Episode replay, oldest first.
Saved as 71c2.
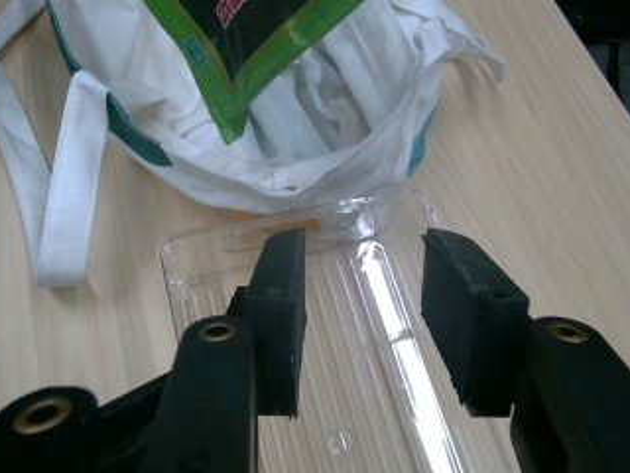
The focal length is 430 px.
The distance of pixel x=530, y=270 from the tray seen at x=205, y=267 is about 25.2 cm.
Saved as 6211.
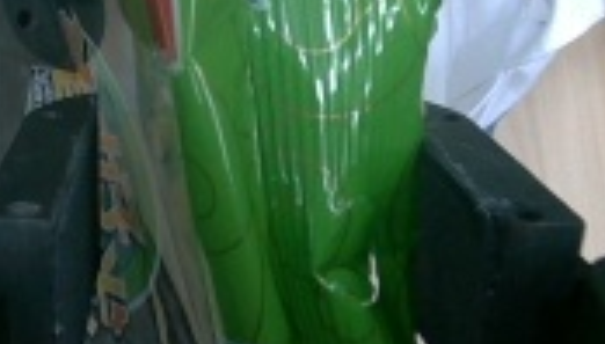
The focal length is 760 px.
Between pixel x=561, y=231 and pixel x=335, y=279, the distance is 2.2 cm.
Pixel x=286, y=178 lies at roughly 7.9 cm from the camera.
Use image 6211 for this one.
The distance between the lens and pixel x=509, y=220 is 7.2 cm.
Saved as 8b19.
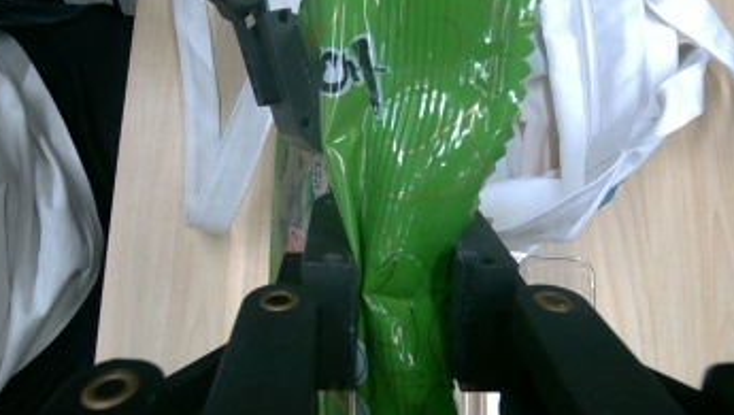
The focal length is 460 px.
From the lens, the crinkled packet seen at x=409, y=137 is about 7.8 cm away.
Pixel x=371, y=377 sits 8.4 cm from the camera.
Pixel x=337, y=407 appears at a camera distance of 8.8 cm.
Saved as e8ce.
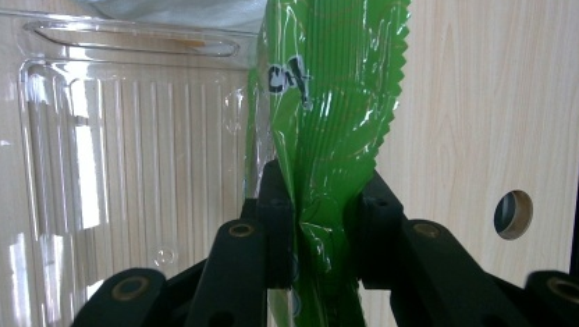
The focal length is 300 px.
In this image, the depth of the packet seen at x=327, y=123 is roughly 7.5 cm.
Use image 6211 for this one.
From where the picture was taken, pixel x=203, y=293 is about 8.7 cm away.
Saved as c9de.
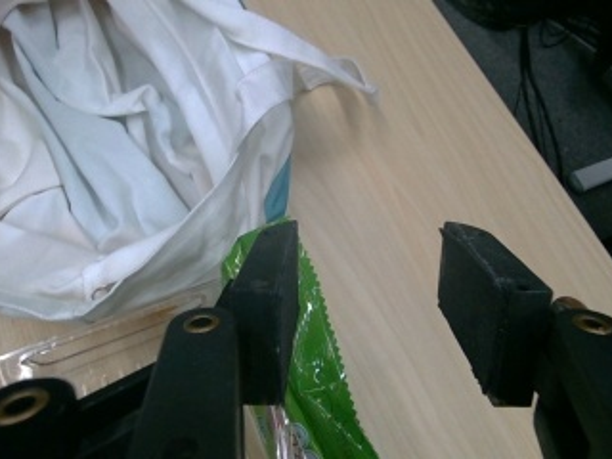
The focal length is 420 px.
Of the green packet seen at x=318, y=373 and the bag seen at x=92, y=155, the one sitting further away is the bag.
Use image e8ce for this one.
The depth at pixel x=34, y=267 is 18.6 cm.
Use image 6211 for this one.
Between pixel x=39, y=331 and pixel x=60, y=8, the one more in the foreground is pixel x=39, y=331.
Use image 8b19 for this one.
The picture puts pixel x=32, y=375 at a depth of 34.0 cm.
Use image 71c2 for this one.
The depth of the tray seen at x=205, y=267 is 29.8 cm.
